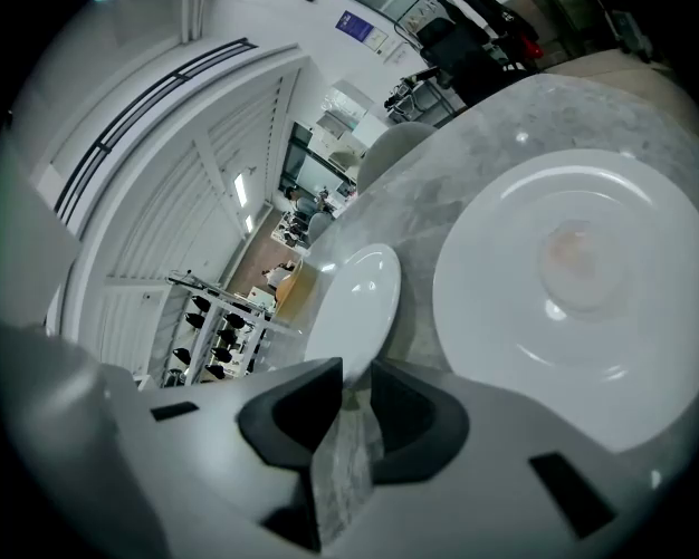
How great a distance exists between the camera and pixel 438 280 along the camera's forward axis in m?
0.100

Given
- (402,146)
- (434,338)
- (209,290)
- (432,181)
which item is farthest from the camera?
(209,290)

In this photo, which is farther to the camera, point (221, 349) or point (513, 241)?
point (221, 349)

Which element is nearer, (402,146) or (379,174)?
(402,146)

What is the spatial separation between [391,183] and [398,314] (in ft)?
0.877

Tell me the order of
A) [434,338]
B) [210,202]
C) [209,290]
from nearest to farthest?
[434,338]
[209,290]
[210,202]

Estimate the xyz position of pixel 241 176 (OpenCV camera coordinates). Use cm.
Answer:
(-191.2, -177.9, 238.4)

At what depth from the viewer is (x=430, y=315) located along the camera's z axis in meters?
0.105

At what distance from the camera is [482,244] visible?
83 millimetres

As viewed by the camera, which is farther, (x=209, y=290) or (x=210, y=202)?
(x=210, y=202)

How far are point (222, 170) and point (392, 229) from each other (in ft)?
11.505

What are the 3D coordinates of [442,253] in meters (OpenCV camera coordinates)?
(0.064, -0.018, 0.105)

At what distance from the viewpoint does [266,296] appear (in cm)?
473.9

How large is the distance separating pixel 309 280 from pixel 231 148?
3308mm

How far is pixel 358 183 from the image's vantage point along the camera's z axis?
17.74 inches

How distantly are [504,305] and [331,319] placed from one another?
185 millimetres

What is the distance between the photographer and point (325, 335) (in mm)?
197

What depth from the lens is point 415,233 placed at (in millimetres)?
158

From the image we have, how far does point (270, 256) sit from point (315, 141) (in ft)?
9.930

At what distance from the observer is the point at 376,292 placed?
160 mm

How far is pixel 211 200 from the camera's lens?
2.404 metres

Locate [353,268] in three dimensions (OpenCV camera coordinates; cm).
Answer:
(0.5, -1.5, 22.4)

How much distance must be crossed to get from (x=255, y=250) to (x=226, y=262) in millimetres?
965
